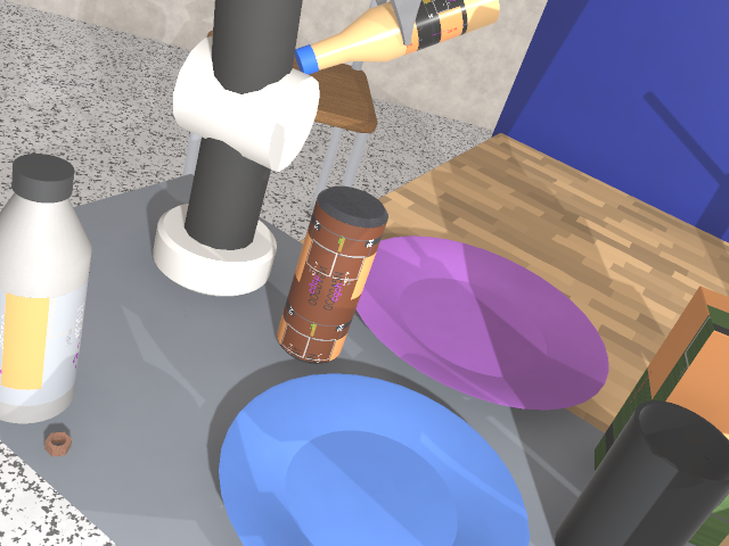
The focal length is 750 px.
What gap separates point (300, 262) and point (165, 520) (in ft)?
0.670

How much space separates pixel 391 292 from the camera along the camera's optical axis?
2.263 feet

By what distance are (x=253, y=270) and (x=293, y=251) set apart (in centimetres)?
10.0

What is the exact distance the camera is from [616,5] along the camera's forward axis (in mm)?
1054

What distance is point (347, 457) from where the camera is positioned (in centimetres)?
50.6

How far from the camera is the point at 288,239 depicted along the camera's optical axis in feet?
2.393

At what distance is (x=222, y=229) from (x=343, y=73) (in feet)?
4.945

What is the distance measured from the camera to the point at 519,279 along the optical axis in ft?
2.529

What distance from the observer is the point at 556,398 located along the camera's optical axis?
24.10 inches

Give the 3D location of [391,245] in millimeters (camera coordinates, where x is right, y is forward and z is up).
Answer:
(27, 744, 28)

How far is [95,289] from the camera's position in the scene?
581mm

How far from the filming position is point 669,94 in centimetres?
106.0

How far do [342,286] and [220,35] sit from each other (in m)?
0.194

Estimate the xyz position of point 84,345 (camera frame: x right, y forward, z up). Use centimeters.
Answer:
(-19.7, 52.8, -5.1)

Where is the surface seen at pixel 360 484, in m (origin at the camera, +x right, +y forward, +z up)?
(-0.003, 0.490, -0.138)

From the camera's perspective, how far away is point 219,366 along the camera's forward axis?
55.0cm

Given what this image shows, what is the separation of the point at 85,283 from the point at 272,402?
150 millimetres

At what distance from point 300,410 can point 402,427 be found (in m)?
0.077
